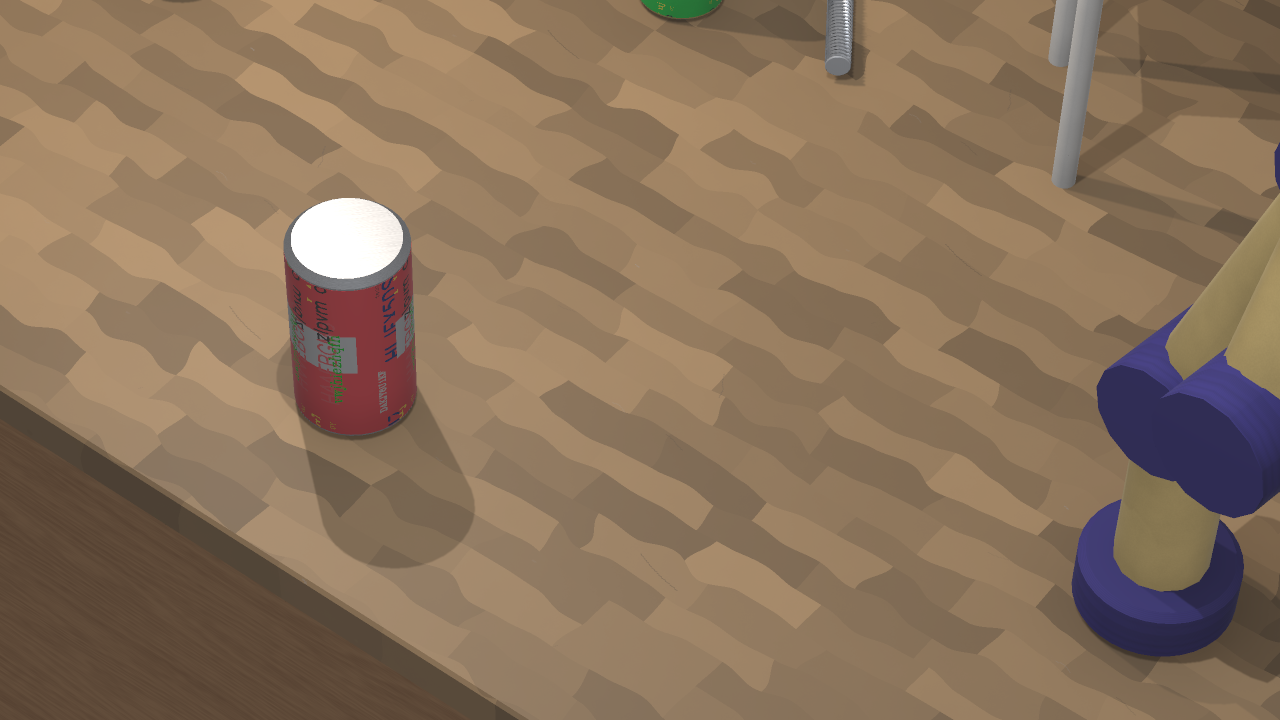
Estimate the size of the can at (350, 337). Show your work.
Real size ≈ 13.2 cm
Edge pixels: (345, 198), (354, 435)
Size in the image = √((354 − 345)² + (435 − 198)²) = 237 px
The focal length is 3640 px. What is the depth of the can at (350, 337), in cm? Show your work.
Depth = focal length × real size / size in the image = 3640 × 13.2 / 237 = 202.7 cm
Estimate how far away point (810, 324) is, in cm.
201.1
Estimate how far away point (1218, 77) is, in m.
2.151
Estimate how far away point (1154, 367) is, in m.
1.732
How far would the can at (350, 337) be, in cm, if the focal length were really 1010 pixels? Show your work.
Depth = focal length × real size / size in the image = 1010 × 13.2 / 237 = 56.3 cm
